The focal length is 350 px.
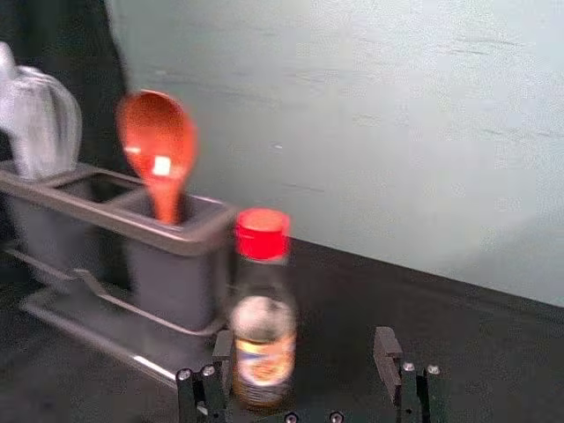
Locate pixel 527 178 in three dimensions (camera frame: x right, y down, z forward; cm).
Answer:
(45.2, -6.2, 63.2)

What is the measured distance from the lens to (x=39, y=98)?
280mm

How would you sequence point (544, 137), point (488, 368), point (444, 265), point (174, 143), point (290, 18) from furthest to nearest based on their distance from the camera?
point (444, 265), point (290, 18), point (544, 137), point (488, 368), point (174, 143)

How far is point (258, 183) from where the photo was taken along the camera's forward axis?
867mm

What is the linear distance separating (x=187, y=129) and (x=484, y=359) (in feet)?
1.174

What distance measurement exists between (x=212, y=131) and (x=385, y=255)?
512 millimetres

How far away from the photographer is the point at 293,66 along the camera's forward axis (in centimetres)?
71.2

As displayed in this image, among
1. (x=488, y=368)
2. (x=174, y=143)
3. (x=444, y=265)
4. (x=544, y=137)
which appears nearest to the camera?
(x=174, y=143)

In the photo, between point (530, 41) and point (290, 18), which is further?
point (290, 18)

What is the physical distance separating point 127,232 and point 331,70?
1.904 feet

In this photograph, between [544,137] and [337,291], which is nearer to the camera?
[337,291]

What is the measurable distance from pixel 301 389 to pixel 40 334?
10.39 inches

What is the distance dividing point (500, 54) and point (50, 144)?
2.167 ft

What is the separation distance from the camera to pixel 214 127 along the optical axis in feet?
2.780

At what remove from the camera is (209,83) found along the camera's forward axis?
0.803 metres

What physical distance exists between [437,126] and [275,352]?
0.569m

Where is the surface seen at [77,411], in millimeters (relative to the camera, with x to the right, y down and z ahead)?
(-168, 164, 283)

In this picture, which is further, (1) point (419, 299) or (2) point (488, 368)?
(1) point (419, 299)

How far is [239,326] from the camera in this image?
0.246m

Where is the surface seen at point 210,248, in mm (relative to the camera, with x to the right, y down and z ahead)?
(-46, 23, 224)

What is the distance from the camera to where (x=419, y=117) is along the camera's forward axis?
2.165ft

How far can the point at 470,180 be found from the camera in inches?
26.46

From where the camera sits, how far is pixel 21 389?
0.295 metres
